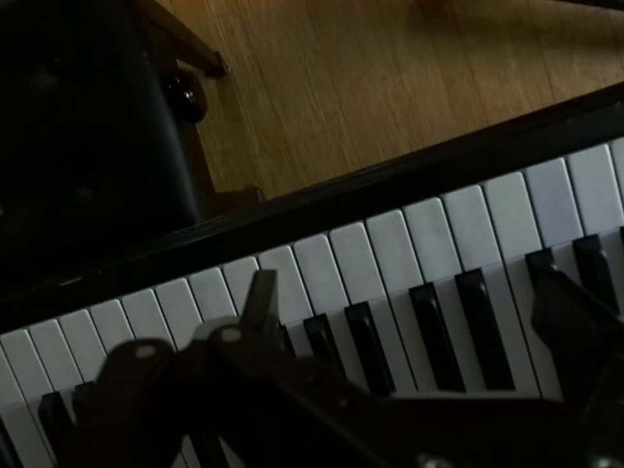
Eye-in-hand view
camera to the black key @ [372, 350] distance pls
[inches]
11.6 in from the camera.
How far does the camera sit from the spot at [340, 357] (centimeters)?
Looks like 30.1 cm.
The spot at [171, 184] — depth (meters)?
Somewhere near 0.600 m.
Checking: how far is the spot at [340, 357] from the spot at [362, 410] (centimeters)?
Around 22.3 cm, point to point.
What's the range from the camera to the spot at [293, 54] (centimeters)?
The spot at [293, 54] sits about 101.9 cm away.
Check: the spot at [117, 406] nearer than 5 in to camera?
yes
